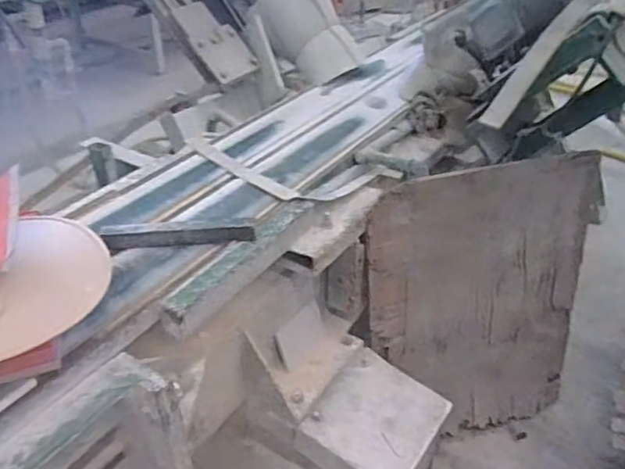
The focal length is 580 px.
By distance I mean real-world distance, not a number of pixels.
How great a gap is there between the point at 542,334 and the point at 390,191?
2.033 feet

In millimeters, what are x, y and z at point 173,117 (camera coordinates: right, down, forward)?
(-366, -307, 1515)

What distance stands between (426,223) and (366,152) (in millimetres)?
207

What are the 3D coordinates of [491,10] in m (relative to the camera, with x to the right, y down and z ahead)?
(0.395, -0.493, 1.270)

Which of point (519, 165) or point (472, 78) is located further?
point (472, 78)

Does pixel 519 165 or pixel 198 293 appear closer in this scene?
pixel 198 293

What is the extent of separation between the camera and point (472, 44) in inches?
53.14

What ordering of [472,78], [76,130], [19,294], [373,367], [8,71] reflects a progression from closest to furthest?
1. [19,294]
2. [373,367]
3. [472,78]
4. [8,71]
5. [76,130]

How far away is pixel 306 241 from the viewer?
1111 mm

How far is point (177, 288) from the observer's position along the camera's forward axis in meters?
0.909

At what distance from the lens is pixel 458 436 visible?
1.582 meters

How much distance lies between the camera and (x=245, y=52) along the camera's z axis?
63.86 inches

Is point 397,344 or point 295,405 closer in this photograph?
point 295,405

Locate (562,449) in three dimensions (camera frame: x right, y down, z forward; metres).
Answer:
(0.653, 0.559, 1.503)

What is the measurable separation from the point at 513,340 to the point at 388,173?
0.568 m

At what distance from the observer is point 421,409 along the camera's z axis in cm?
119.7

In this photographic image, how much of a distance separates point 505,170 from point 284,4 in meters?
0.811

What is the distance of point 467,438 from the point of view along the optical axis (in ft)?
5.144

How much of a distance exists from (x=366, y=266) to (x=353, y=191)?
166 millimetres

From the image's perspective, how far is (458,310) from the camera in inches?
53.62

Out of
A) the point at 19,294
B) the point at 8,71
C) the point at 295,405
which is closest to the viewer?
the point at 19,294

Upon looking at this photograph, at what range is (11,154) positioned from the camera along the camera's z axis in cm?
239.3

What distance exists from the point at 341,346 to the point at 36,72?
192.9 centimetres
